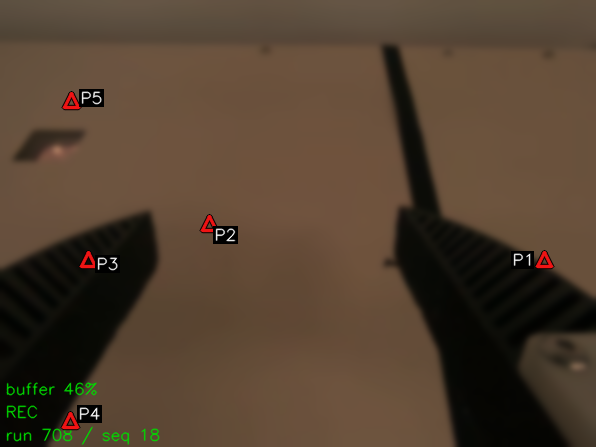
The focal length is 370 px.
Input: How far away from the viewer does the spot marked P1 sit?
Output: 307mm.
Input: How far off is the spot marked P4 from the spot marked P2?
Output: 175mm.
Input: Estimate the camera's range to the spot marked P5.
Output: 455mm.
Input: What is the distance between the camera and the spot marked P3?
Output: 92mm.
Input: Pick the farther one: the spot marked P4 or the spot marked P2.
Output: The spot marked P2.
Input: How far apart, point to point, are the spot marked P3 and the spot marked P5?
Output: 462mm.
